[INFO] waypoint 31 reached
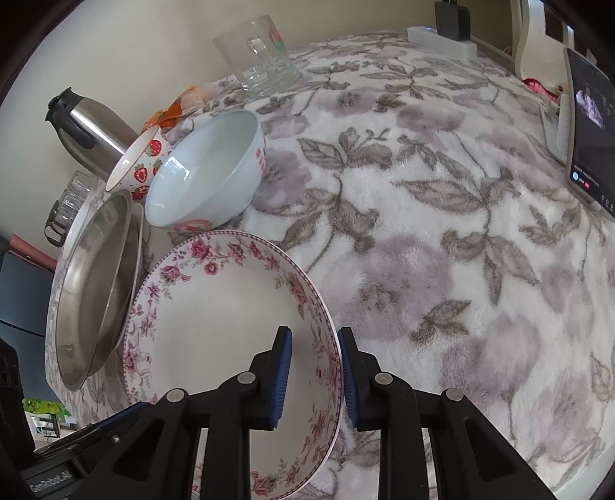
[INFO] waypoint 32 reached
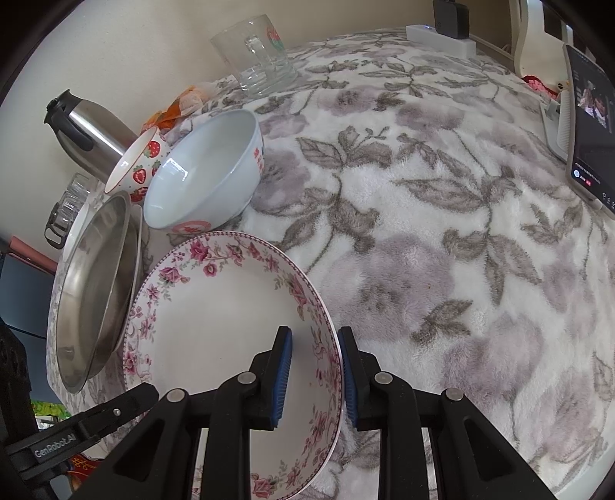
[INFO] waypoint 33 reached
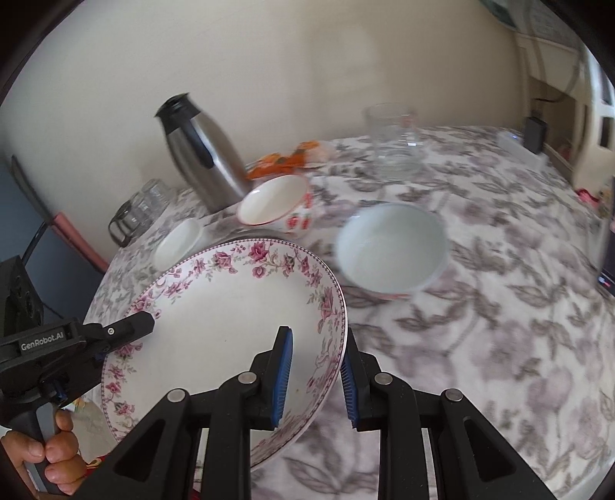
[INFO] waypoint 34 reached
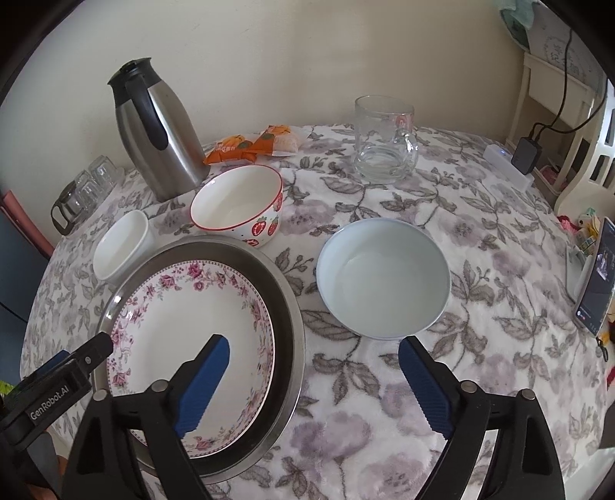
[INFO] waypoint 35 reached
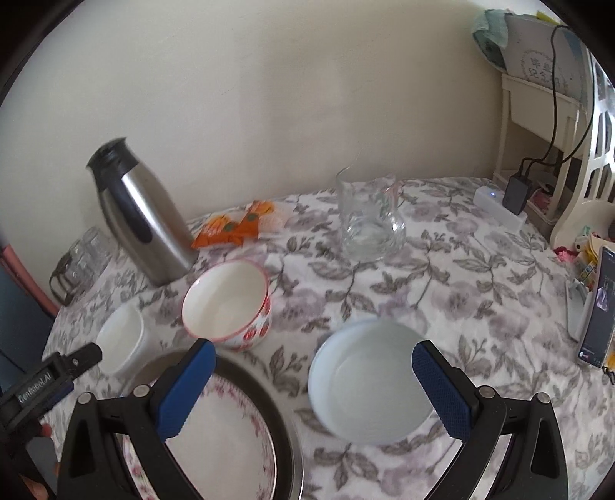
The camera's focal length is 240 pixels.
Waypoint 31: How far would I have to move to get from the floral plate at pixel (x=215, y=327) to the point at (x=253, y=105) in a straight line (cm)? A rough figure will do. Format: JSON {"value_cm": 26}
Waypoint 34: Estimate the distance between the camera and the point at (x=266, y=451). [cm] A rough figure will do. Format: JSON {"value_cm": 12}
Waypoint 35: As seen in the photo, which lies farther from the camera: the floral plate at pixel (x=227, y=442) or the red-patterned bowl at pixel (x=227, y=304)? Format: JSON {"value": "red-patterned bowl"}
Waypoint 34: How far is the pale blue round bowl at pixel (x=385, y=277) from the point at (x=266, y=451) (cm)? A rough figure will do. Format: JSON {"value_cm": 18}
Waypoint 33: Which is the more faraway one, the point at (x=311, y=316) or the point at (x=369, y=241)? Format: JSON {"value": "point at (x=369, y=241)"}
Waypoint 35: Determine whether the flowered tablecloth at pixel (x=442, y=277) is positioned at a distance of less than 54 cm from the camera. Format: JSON {"value": true}
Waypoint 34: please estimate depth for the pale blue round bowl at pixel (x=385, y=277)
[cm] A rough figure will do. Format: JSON {"value_cm": 22}
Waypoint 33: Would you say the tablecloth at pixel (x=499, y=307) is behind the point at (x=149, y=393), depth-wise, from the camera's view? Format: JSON {"value": true}
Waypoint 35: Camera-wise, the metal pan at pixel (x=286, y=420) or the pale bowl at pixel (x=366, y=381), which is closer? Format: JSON {"value": "metal pan"}
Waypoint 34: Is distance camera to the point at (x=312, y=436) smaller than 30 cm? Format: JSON {"value": true}
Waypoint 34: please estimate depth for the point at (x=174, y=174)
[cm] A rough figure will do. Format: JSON {"value_cm": 33}
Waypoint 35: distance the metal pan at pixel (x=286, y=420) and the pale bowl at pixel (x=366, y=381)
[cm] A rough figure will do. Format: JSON {"value_cm": 9}
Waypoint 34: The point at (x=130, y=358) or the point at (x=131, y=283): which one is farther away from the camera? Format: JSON {"value": "point at (x=131, y=283)"}
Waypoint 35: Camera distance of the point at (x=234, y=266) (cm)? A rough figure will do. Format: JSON {"value_cm": 29}
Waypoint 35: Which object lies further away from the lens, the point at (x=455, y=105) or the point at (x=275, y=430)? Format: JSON {"value": "point at (x=455, y=105)"}
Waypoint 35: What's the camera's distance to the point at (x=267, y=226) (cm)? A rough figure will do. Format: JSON {"value_cm": 38}
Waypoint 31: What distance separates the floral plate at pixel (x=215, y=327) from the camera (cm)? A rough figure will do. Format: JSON {"value_cm": 15}
